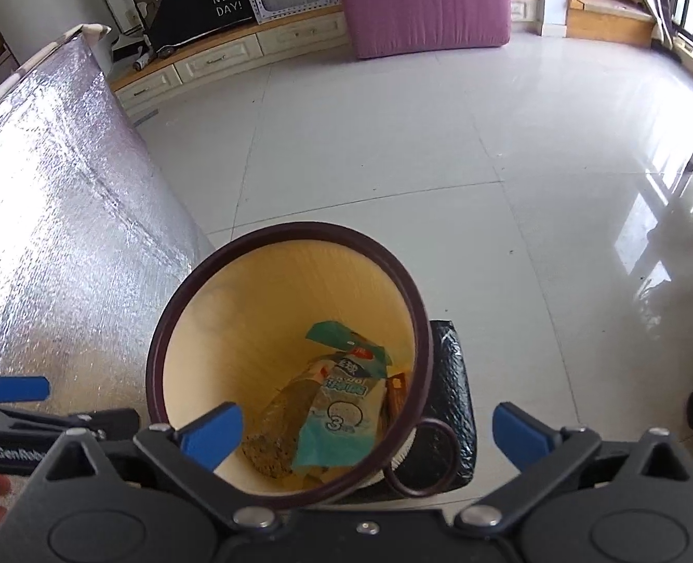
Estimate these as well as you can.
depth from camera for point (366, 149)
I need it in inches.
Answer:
It's about 47.4 in away.
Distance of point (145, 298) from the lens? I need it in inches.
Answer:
Around 18.1 in.
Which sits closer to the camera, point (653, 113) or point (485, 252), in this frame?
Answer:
The closer one is point (485, 252).
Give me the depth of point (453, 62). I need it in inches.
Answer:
Looks like 57.1 in.
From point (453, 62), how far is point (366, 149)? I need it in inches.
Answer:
That's roughly 27.6 in.
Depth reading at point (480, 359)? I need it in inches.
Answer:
Roughly 30.5 in.
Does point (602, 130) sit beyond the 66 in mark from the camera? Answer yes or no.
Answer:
no
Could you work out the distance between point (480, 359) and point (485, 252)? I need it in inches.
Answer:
My estimate is 11.0 in.
